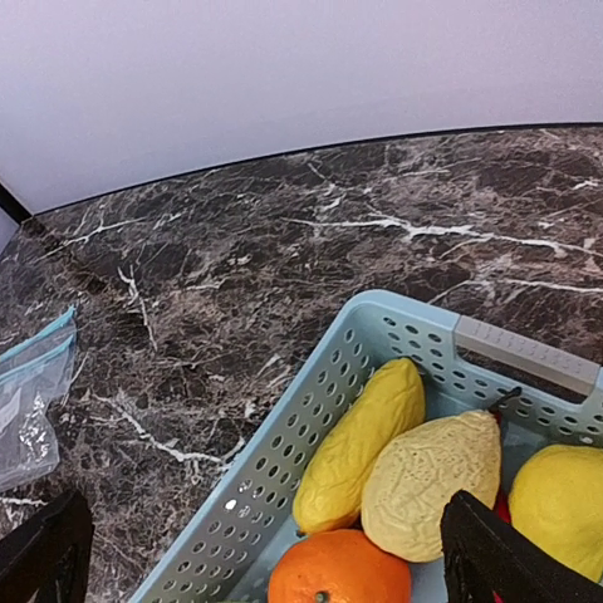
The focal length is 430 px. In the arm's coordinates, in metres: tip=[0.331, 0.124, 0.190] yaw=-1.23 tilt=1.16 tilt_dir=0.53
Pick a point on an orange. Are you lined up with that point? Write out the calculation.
Orange: at (334, 565)
Going straight down, the gripper lands at: (370, 553)
Offset right in the picture ≈ -0.016 m
Offset up in the picture ≈ -0.006 m
Picture right, in the arm's axes = (cos(yaw), sin(yaw)) = (cos(-1.23), sin(-1.23)) = (0.334, -0.942)
Picture up, in the arm's axes = (-sin(yaw), cos(yaw)) = (0.942, 0.334)
Move = offset right × picture right + offset up × picture up = -0.016 × (0.334, -0.942) + (-0.006) × (0.942, 0.334) = (-0.011, 0.013) m
Goal = tip + move = (0.331, 0.124) + (-0.011, 0.013) = (0.320, 0.137) m
Distance to move = √((-0.011)² + 0.013²) = 0.017 m
Lined up (within 0.02 m)? 0.017 < 0.02, so yes
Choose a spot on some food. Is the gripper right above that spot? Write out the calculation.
Food: at (391, 407)
Going straight down, the gripper lands at: (370, 553)
Offset right in the picture ≈ 0.018 m
Offset up in the picture ≈ 0.083 m
Picture right, in the arm's axes = (cos(yaw), sin(yaw)) = (cos(-1.23), sin(-1.23)) = (0.334, -0.942)
Picture up, in the arm's axes = (-sin(yaw), cos(yaw)) = (0.942, 0.334)
Move = offset right × picture right + offset up × picture up = 0.018 × (0.334, -0.942) + 0.083 × (0.942, 0.334) = (0.084, 0.011) m
Goal = tip + move = (0.331, 0.124) + (0.084, 0.011) = (0.415, 0.135) m
Distance to move = √(0.084² + 0.011²) = 0.085 m
Lined up (within 0.02 m)? 0.085 ≥ 0.02, so no
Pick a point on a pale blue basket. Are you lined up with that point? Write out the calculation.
Pale blue basket: at (222, 558)
Going straight down, the gripper lands at: (370, 553)
Offset right in the picture ≈ -0.092 m
Offset up in the picture ≈ 0.003 m
Picture right, in the arm's axes = (cos(yaw), sin(yaw)) = (cos(-1.23), sin(-1.23)) = (0.334, -0.942)
Picture up, in the arm's axes = (-sin(yaw), cos(yaw)) = (0.942, 0.334)
Move = offset right × picture right + offset up × picture up = -0.092 × (0.334, -0.942) + 0.003 × (0.942, 0.334) = (-0.028, 0.088) m
Goal = tip + move = (0.331, 0.124) + (-0.028, 0.088) = (0.303, 0.212) m
Distance to move = √((-0.028)² + 0.088²) = 0.092 m
Lined up (within 0.02 m)? 0.092 ≥ 0.02, so no
